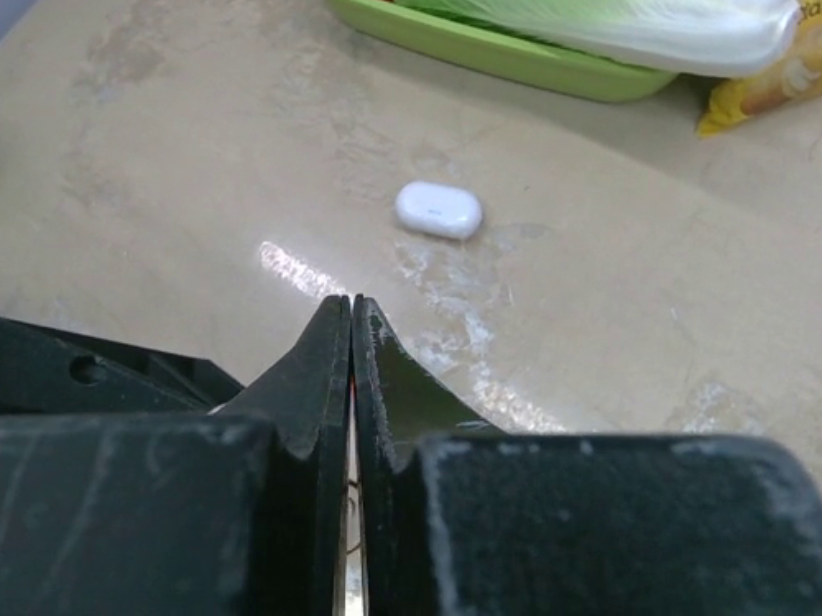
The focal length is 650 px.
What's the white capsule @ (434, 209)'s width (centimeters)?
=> The span of the white capsule @ (434, 209) from edge to edge is 3.6 cm.
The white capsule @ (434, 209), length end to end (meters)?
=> The object referred to as the white capsule @ (434, 209) is roughly 0.066 m long.
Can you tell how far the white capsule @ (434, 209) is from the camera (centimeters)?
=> From where the picture was taken, the white capsule @ (434, 209) is about 49.0 cm away.
